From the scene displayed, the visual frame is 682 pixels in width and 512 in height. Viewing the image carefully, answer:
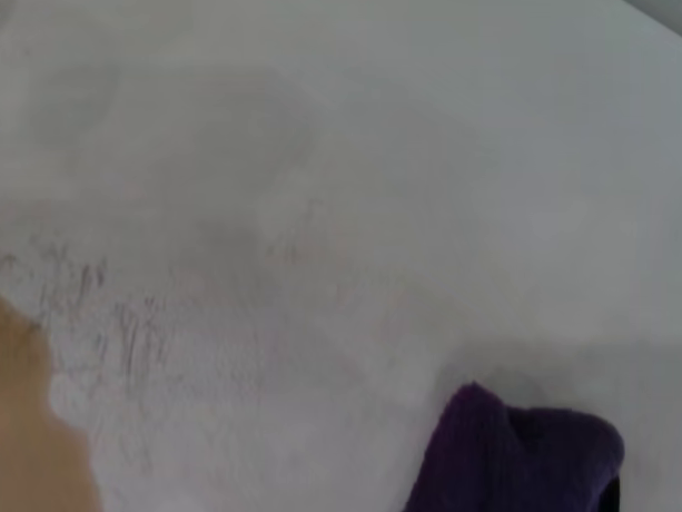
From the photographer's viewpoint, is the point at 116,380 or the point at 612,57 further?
the point at 612,57

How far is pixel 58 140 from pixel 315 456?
0.136m

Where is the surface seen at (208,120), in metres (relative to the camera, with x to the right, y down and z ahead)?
(-0.047, -0.049, 0.243)

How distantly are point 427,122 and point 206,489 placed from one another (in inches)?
5.90

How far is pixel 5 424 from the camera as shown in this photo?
195mm

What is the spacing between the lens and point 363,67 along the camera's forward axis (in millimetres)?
262

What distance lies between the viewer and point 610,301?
234 mm

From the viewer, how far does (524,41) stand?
27.8 cm

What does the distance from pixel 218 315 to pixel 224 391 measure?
0.024 metres

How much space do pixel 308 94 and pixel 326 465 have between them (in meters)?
0.134

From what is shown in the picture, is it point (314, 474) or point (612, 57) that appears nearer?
point (314, 474)

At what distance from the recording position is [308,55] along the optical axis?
0.855 ft

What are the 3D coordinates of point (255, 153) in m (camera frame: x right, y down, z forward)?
(-0.030, -0.037, 0.240)

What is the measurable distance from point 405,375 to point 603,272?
0.272 feet

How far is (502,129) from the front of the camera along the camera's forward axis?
10.15 inches

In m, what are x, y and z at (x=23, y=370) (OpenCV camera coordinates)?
(-0.093, 0.034, 0.202)

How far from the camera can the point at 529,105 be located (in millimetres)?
264

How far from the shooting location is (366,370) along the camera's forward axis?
21.2 centimetres

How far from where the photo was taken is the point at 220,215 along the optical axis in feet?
0.749

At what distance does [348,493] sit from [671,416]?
10.8 cm
